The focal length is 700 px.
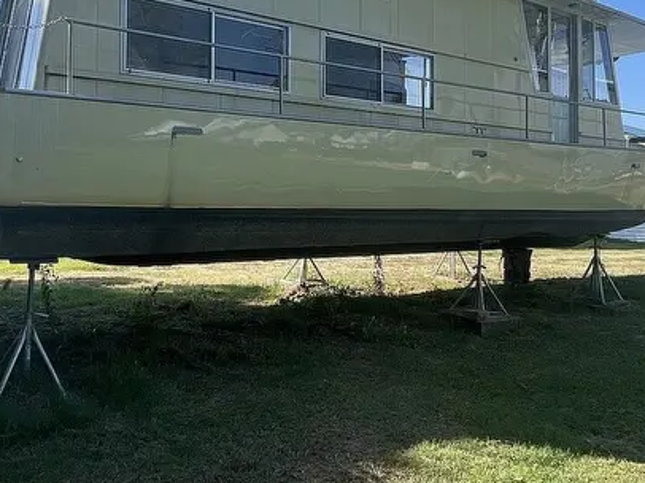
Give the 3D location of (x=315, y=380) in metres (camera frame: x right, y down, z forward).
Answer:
(-0.07, 1.10, 5.91)

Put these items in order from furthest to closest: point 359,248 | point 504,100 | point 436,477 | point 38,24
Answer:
point 504,100, point 359,248, point 38,24, point 436,477

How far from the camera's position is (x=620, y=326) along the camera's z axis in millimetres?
8423

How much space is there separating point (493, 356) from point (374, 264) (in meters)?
7.16

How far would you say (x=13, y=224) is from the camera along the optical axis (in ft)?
14.9

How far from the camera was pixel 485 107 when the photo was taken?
7.76 metres

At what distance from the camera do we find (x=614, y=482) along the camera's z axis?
4.13 metres

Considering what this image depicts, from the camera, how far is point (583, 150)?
7.80m

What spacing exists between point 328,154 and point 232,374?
1989 millimetres

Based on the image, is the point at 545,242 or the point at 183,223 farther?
the point at 545,242

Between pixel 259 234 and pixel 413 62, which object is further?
pixel 413 62

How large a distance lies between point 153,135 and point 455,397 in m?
3.05

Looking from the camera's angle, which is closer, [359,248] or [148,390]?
[148,390]

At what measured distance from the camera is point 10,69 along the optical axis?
5.38 metres

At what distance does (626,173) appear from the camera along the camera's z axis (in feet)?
27.9

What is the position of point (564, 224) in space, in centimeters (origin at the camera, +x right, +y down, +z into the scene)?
(271, -23, 803)

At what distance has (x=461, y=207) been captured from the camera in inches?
264

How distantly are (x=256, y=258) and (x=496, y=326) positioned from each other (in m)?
3.17

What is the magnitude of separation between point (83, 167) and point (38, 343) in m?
1.35

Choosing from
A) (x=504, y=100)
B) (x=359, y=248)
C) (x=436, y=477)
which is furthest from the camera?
(x=504, y=100)

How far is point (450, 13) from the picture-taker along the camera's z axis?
295 inches

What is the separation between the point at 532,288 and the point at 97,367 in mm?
7078

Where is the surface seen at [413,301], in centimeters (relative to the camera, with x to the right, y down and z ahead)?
(122, 75, 968)
